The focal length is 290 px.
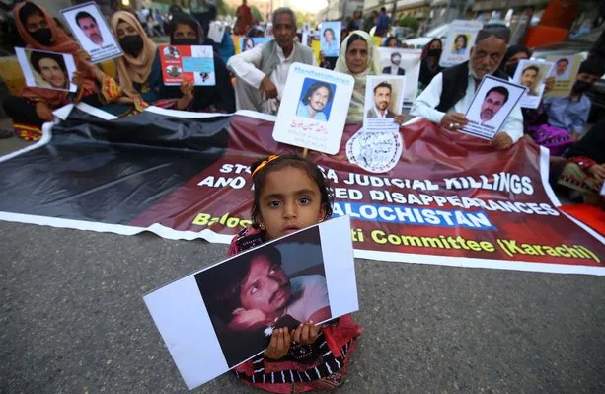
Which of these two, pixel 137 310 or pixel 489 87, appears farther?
pixel 489 87

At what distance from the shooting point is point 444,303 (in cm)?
167

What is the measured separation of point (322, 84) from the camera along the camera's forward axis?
8.37 feet

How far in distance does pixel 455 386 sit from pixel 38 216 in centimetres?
280

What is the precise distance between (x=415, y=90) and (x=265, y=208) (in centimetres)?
559

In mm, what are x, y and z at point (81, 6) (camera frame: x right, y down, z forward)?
(-2121, -1826, 2762)

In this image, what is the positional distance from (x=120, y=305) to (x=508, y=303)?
217 cm

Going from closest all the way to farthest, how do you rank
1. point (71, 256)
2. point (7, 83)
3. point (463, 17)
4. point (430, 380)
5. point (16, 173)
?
point (430, 380)
point (71, 256)
point (16, 173)
point (7, 83)
point (463, 17)

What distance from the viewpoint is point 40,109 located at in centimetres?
333

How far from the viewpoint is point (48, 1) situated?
7.09m

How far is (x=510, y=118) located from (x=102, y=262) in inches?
146

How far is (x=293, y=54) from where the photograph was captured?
354cm

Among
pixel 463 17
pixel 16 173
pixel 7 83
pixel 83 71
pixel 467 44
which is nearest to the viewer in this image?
pixel 16 173

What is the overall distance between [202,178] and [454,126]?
244cm

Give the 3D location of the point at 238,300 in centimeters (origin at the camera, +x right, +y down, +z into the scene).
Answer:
(-19, 31, 86)

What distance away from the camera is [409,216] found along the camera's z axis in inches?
91.4

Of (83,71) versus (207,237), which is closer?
(207,237)

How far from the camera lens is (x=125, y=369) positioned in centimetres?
124

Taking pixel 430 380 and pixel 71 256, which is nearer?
pixel 430 380

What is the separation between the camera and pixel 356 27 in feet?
38.4

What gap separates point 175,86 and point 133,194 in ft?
5.61

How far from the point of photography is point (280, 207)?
102 cm

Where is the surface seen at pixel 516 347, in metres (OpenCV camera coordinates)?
(1.07, 0.75, 1.46)
